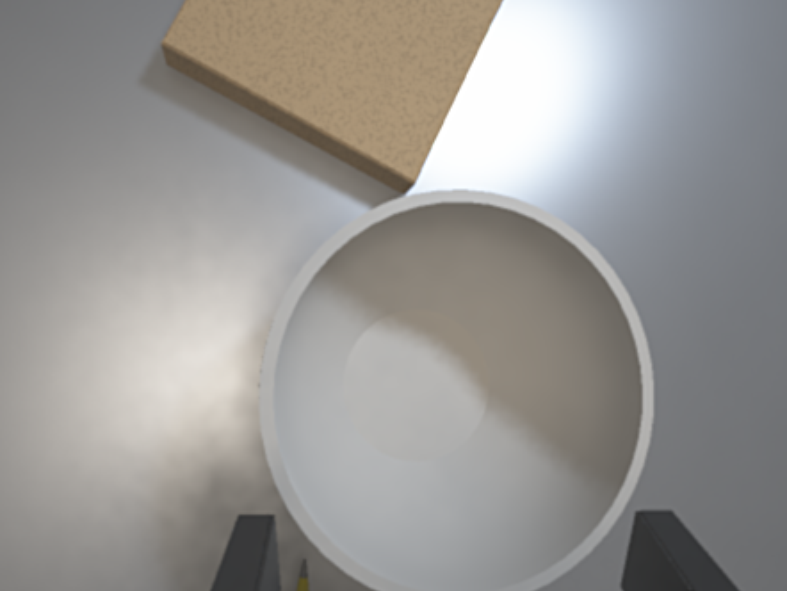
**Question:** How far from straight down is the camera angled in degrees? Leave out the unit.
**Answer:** 16

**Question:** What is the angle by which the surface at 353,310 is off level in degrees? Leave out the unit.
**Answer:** 40

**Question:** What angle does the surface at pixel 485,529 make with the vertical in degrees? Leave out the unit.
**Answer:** 28

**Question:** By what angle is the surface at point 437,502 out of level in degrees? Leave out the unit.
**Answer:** 45

